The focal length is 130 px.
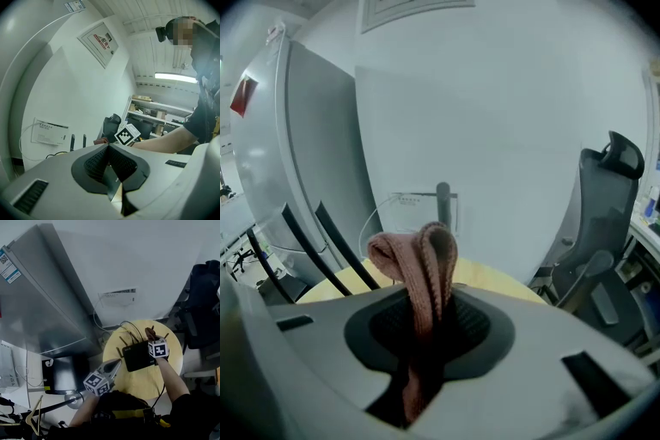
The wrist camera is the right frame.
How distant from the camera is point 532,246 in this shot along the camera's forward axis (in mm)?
568

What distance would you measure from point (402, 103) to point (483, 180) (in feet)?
1.363

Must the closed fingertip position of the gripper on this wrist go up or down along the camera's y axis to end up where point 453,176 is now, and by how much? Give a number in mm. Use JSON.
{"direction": "up", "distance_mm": 214}

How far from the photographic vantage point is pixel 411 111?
36.9 centimetres

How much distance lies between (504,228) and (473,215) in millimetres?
159

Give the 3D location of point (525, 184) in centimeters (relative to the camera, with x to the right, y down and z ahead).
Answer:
(32.7, -13.3, 43.7)

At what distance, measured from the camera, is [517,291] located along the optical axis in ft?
0.767

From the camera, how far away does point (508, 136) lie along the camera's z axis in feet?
1.203

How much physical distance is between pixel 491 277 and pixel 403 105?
1.978ft

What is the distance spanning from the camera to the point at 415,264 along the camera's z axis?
7.7 cm

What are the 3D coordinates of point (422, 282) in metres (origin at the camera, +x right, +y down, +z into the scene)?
(-0.011, 0.039, 0.075)

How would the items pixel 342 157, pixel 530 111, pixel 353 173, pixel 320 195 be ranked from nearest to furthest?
pixel 530 111 → pixel 320 195 → pixel 342 157 → pixel 353 173

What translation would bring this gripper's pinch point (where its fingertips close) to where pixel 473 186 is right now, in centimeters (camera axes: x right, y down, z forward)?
(14.4, -17.9, 37.2)

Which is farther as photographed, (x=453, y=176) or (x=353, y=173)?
(x=353, y=173)

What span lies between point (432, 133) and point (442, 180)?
17.5 centimetres

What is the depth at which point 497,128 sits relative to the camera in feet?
1.182

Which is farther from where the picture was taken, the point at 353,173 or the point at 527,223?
the point at 353,173

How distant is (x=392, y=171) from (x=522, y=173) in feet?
1.691

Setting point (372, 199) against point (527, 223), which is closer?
point (527, 223)

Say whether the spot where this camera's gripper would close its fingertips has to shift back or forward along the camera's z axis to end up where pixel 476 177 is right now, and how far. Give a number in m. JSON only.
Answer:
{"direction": "forward", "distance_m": 0.354}

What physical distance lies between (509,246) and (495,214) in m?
0.201

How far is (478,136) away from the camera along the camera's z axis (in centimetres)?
38.6

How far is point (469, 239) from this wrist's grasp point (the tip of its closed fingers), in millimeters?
524

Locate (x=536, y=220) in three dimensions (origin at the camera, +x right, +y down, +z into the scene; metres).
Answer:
(0.426, 0.008, 0.501)

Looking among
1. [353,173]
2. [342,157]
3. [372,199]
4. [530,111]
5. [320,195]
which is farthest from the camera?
[372,199]

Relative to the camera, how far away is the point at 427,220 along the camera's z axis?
57.1 centimetres

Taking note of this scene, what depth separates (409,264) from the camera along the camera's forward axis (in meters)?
0.075
